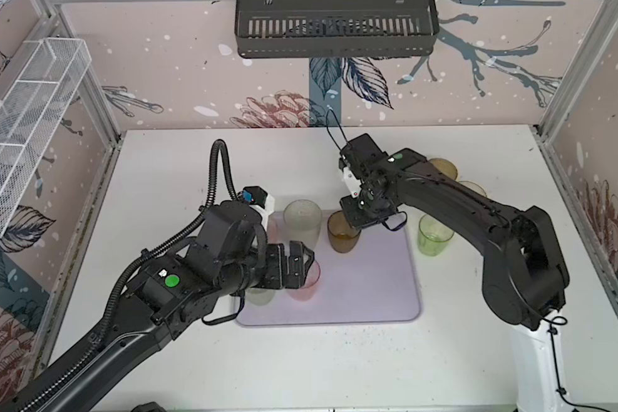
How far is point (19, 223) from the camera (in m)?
0.89
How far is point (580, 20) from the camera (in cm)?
102.5
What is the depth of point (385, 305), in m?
0.91
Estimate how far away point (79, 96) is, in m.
1.13
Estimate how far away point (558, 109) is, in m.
1.19
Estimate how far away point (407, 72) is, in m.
1.14
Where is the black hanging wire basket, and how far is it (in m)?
(267, 27), 0.947 m
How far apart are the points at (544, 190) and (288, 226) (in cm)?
64.4
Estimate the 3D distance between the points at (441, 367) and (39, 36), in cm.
101.5
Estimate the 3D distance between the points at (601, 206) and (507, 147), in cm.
25.3
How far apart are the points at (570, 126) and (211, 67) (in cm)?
92.7
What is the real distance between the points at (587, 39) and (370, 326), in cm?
80.9
